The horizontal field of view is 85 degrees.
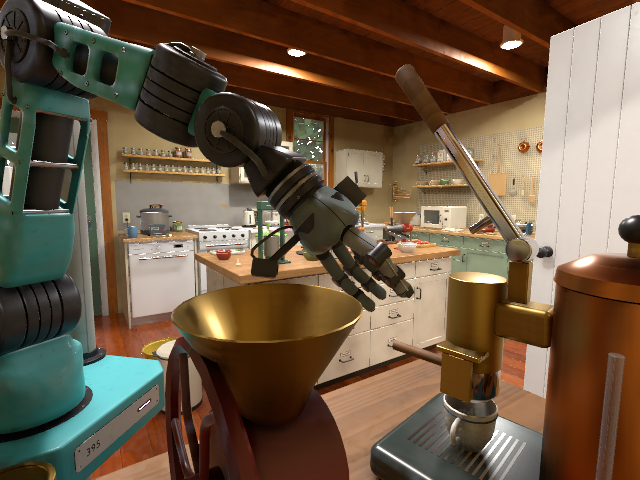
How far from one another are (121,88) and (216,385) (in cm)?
34.3

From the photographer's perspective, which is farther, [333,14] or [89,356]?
[333,14]

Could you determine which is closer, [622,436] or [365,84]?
[622,436]

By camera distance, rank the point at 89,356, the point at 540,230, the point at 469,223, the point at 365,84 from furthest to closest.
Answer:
the point at 469,223, the point at 365,84, the point at 540,230, the point at 89,356

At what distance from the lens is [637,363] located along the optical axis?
0.893 ft

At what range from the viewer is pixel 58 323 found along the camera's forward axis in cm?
54.9

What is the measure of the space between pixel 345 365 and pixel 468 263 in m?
2.523

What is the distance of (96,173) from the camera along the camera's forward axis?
140.91 inches

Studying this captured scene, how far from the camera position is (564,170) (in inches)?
60.55

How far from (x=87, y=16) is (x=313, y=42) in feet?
8.614

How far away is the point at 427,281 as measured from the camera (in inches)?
106.56

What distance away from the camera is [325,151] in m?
5.206

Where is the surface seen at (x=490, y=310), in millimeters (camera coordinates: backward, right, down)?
(-383, 188, 78)

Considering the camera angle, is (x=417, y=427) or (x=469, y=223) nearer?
(x=417, y=427)

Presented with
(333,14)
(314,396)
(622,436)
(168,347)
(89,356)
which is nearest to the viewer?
(314,396)

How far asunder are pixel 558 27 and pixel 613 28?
1.848 metres

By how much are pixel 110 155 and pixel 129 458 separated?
9.993 ft

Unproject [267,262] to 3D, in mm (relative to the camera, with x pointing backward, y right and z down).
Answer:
(-346, -52, 22)

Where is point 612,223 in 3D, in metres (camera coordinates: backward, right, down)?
(-1.389, 1.169, -0.066)

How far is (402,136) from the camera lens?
18.750 feet

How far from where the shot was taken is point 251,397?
199 millimetres

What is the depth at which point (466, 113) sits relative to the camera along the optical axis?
4.749 meters

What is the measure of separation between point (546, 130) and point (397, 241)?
1707 millimetres
